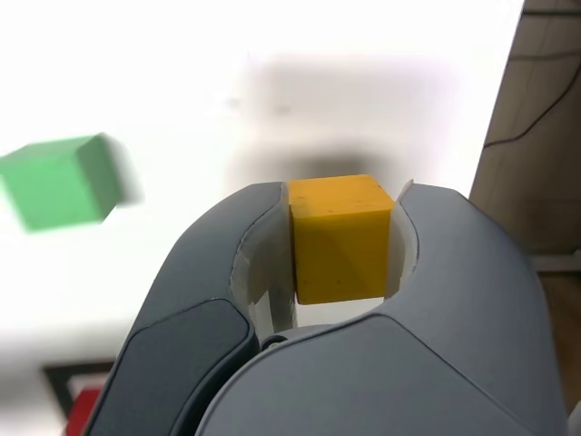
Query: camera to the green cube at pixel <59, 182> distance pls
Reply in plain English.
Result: The z-distance from the camera to the green cube at pixel <59, 182> is 0.175 metres.
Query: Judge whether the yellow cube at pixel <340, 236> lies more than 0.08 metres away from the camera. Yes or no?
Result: yes
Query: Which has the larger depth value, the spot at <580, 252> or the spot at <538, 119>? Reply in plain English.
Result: Checking the spot at <580, 252> against the spot at <538, 119>, the farther from the camera turns out to be the spot at <580, 252>.
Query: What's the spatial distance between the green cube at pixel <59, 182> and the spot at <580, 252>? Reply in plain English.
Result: The spot at <580, 252> lies at a distance from the green cube at pixel <59, 182> of about 1.561 metres.
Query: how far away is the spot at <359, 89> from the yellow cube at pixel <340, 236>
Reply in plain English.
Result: The distance separating the yellow cube at pixel <340, 236> and the spot at <359, 89> is roughly 0.129 metres.
